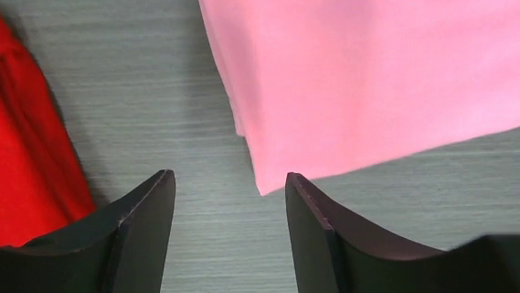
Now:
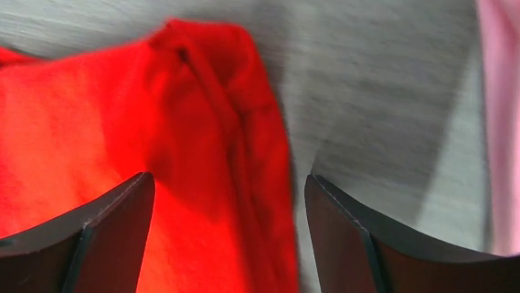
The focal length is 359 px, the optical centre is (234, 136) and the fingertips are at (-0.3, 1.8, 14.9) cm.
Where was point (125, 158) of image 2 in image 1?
out of view
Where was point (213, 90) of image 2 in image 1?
out of view
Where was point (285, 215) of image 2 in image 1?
[55, 125]
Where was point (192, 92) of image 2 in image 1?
out of view
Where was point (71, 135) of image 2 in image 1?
out of view
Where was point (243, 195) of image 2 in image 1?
[19, 113]
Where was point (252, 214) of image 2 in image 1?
[29, 125]
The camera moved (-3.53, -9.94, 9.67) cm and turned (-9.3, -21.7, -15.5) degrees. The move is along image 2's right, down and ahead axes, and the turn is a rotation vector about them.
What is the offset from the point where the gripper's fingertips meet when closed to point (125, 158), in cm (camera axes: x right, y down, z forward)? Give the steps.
Same point in image 1: out of view, so can't triangulate
Depth by eye ≈ 14.8 cm
Right of the camera = (x − centre x) × depth ÷ focal length = (125 − 234) × 14.8 ÷ 359 = -4.5 cm
Down from the camera = (y − centre y) × depth ÷ focal length = (158 − 136) × 14.8 ÷ 359 = 0.9 cm
Offset = (right, down, depth) − fingertips = (-4.5, 0.9, 14.8) − (-0.3, 1.8, 14.9) = (-4.2, -0.9, -0.1) cm
Would closing now pinch that exact spot? maybe
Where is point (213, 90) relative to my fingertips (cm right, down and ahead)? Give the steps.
Same point in image 1: out of view, so can't triangulate
Depth by eye ≈ 13.7 cm
Right of the camera = (x − centre x) × depth ÷ focal length = (213 − 234) × 13.7 ÷ 359 = -0.8 cm
Down from the camera = (y − centre y) × depth ÷ focal length = (90 − 136) × 13.7 ÷ 359 = -1.8 cm
Offset = (right, down, depth) − fingertips = (-0.8, -1.8, 13.7) − (-0.3, 1.8, 14.9) = (-0.5, -3.6, -1.2) cm
Would closing now pinch that exact spot? no
